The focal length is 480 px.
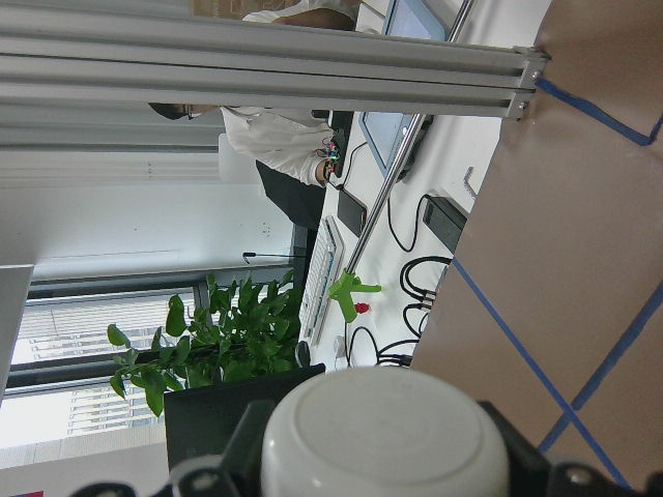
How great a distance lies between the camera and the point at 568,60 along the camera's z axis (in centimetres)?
43.7

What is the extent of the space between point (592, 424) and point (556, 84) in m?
0.316

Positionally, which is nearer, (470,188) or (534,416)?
(534,416)

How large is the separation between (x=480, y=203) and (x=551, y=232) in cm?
11.4

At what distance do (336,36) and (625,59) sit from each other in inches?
9.18

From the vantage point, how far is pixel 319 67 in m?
0.395

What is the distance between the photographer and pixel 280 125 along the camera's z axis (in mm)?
1501

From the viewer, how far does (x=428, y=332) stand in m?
0.704

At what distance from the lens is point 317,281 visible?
134.9 centimetres

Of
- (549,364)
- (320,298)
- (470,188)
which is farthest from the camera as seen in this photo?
(320,298)

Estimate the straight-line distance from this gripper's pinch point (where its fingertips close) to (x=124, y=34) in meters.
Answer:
0.321

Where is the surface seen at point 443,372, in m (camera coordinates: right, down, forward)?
(0.153, 0.172, 0.670)

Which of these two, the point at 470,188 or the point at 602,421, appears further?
the point at 470,188

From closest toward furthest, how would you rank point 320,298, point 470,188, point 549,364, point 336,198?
point 549,364, point 470,188, point 336,198, point 320,298

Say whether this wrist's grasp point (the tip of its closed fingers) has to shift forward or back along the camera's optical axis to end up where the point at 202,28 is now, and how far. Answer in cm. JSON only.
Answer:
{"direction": "forward", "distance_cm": 19.7}

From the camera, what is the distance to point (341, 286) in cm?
97.5

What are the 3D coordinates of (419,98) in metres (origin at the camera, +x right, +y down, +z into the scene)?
(0.078, -0.136, 0.438)

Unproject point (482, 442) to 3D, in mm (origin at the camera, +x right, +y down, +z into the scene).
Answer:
(36, 47, 116)

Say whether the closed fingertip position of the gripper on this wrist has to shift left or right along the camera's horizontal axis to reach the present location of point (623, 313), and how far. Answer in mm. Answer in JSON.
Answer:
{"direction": "right", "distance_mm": 231}

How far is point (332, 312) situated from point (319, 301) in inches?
2.00

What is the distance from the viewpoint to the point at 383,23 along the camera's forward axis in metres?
0.946

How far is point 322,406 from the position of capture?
128 millimetres

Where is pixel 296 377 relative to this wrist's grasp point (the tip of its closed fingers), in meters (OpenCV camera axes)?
(-0.085, 0.198, 0.795)

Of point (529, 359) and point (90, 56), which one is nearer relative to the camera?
point (90, 56)

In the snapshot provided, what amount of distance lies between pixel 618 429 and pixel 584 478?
37.6 cm

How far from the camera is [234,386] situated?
0.910 meters

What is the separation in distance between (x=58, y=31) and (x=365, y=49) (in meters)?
0.227
